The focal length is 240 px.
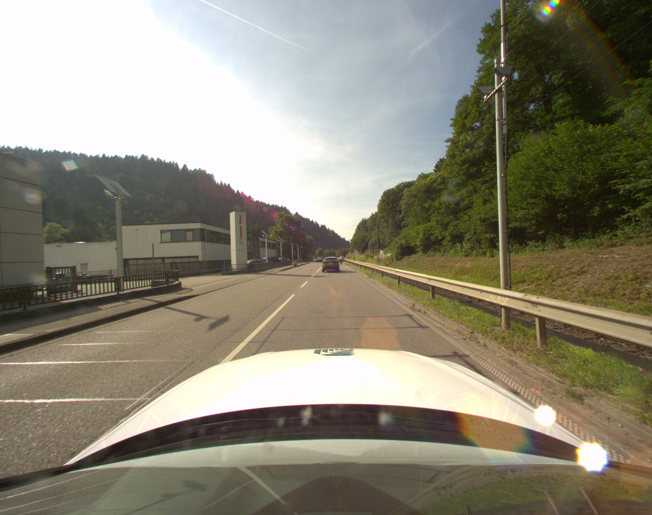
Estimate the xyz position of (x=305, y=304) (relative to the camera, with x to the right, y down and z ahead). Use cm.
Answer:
(-80, 153, 777)

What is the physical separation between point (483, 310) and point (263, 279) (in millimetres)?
13725

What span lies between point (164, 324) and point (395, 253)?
42.7 metres

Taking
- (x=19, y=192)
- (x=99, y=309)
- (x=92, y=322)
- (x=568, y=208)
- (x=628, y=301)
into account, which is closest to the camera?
(x=92, y=322)

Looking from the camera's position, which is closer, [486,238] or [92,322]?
[92,322]

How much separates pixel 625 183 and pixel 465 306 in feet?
44.3

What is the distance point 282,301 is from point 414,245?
32.9 metres

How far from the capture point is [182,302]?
28.0 ft

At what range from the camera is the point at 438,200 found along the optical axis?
30.8 meters

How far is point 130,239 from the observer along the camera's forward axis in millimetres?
29895

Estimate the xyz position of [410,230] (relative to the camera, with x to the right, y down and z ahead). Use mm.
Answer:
(13193, -4122, 40230)

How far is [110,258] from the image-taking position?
29.9 m

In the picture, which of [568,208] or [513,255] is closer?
[568,208]

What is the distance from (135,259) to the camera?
30.2m

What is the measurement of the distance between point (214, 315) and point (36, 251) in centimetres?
1439

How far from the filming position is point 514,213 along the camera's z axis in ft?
56.1

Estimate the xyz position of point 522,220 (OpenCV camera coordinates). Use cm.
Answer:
(1293, -238, 1647)

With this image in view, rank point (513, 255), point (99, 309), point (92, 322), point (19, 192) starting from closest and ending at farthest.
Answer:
point (92, 322)
point (99, 309)
point (19, 192)
point (513, 255)

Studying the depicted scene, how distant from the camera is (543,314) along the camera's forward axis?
342 centimetres

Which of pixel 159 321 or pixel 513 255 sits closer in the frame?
pixel 159 321

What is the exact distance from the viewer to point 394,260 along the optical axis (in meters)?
46.1

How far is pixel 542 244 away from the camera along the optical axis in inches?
652

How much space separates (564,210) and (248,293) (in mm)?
20304
